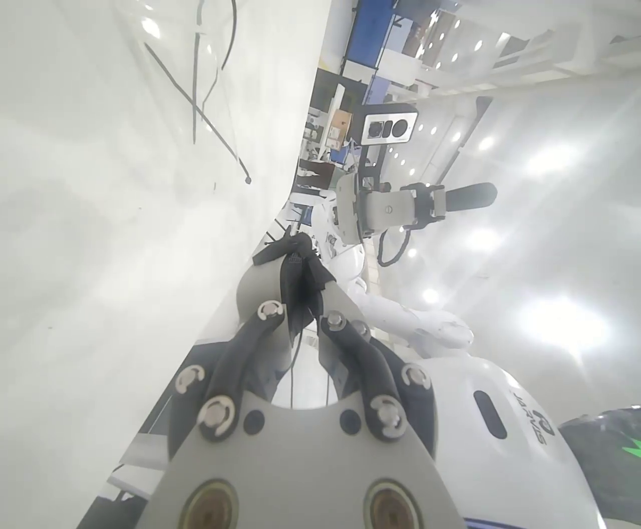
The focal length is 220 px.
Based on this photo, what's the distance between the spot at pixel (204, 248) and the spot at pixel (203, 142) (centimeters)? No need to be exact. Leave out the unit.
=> 11
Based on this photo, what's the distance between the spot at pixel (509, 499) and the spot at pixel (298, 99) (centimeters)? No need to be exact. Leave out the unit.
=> 75
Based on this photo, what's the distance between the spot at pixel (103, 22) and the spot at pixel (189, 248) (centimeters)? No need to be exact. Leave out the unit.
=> 16
